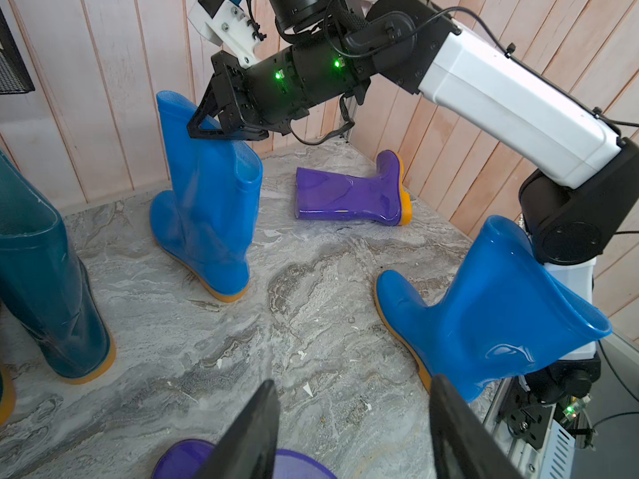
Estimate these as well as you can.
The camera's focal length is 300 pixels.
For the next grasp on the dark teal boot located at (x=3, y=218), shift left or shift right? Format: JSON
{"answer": "left"}

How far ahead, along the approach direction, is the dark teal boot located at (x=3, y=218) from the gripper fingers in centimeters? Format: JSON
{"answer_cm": 12.0}

